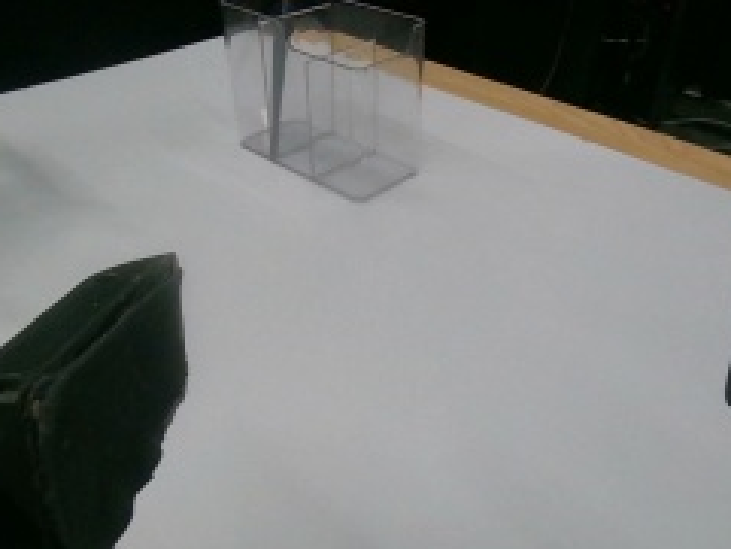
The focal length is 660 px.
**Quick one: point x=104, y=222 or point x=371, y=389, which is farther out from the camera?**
point x=104, y=222

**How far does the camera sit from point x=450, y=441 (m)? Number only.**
0.264

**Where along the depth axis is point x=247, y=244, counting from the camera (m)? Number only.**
0.378

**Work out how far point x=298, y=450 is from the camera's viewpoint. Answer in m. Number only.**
0.262

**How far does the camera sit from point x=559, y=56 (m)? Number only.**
1.521

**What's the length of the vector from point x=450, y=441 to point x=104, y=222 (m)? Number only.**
0.252

